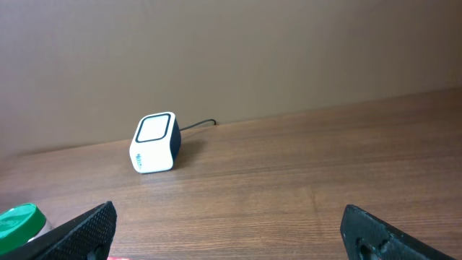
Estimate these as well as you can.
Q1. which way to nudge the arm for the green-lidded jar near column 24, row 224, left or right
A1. left

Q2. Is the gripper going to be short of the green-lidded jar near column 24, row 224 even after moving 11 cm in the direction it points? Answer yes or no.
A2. yes

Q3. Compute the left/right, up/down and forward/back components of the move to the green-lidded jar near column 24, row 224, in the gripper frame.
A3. left: 25.5 cm, then down: 15.7 cm, then forward: 14.0 cm

